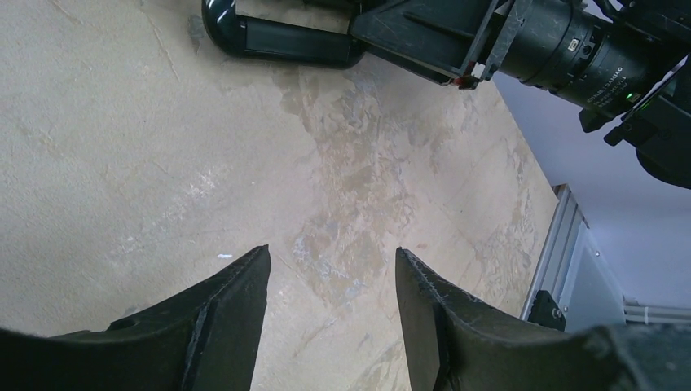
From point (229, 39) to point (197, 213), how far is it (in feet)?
0.383

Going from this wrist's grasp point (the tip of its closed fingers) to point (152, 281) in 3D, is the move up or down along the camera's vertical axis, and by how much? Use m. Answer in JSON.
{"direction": "down", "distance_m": 0.025}

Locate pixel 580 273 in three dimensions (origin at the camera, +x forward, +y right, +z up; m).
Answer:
(0.553, 0.366, -0.119)

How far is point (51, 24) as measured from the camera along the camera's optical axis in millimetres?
195

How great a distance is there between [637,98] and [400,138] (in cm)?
18.9

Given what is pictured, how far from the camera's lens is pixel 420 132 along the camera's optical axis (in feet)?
1.236

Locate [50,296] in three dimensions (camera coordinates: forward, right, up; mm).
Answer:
(178, -154, -50)

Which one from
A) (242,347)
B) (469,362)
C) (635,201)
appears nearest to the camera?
(469,362)

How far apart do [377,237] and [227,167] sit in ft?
0.473

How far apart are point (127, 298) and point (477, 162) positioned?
0.385 meters

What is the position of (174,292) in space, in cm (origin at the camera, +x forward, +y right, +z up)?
(21.2, -10.7, -5.7)

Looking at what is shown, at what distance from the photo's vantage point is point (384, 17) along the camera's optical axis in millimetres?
230

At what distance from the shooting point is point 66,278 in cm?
18.2

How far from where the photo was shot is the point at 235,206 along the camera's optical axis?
24.2cm

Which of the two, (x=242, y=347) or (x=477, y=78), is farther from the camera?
(x=477, y=78)

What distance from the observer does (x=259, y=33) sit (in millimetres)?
235

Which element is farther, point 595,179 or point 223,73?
point 595,179

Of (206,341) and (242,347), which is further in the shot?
(242,347)

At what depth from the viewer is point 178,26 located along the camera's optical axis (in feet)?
0.777

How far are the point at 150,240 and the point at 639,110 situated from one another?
12.62 inches

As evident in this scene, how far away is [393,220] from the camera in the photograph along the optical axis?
1.088 ft

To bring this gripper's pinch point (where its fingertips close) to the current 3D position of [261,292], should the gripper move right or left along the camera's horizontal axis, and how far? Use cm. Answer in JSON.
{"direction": "left", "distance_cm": 2.6}

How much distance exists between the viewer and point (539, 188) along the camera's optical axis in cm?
52.7

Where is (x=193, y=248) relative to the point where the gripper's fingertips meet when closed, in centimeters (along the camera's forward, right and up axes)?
(7.4, -9.2, -0.8)

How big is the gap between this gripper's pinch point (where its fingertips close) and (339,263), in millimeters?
142

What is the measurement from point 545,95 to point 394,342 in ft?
1.306

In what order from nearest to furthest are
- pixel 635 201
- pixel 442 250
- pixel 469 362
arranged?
pixel 469 362, pixel 442 250, pixel 635 201
